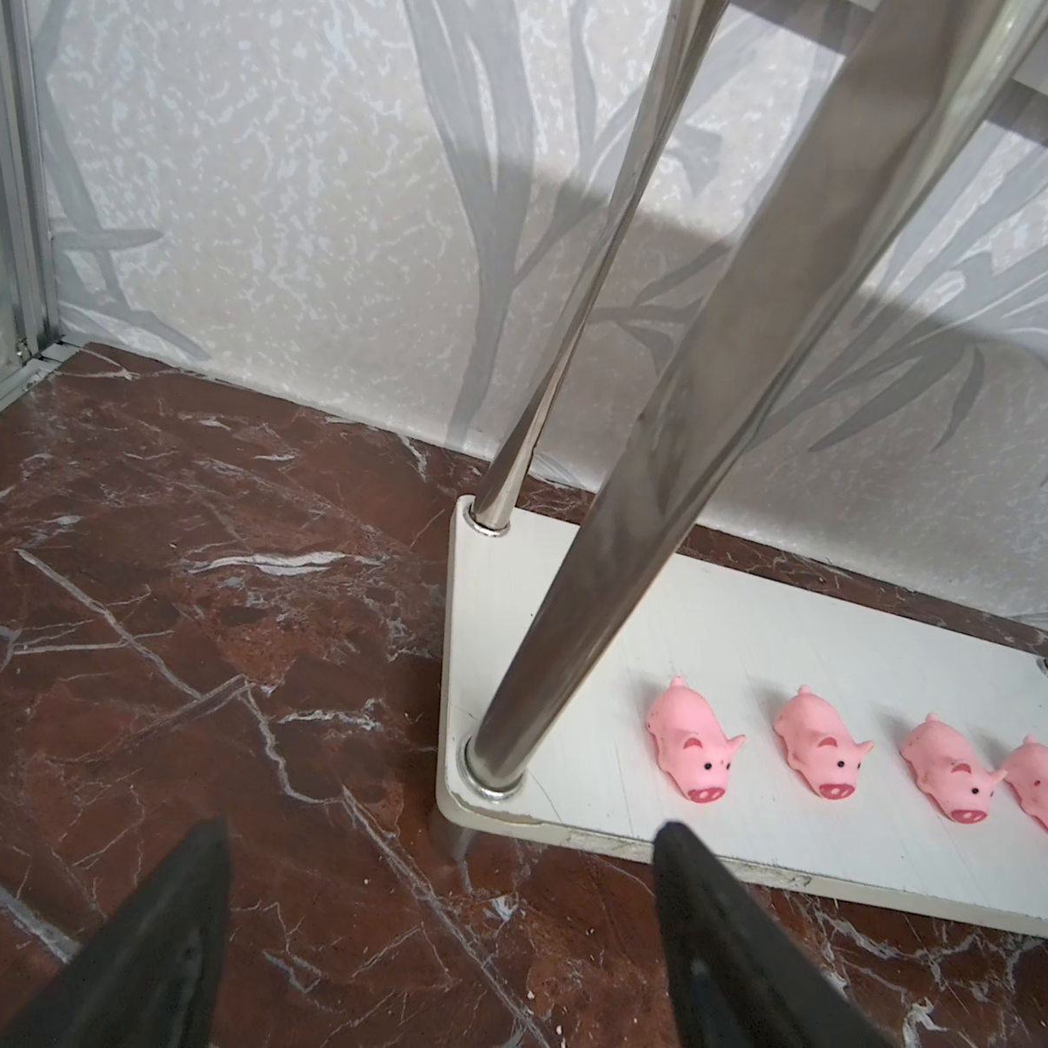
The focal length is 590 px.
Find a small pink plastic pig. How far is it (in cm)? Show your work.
Position in the image: (693, 748)
Endpoints: (665, 771), (715, 719)
Apparent size = sqrt((715 - 665)^2 + (771 - 719)^2) = 72 px
Actual size: about 3.2 cm
Depth = focal length * actual size / apparent size = 590 * 3.2 / 72 = 26.2 cm
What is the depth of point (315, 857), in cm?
26.9
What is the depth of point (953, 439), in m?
0.565
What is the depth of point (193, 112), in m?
0.442
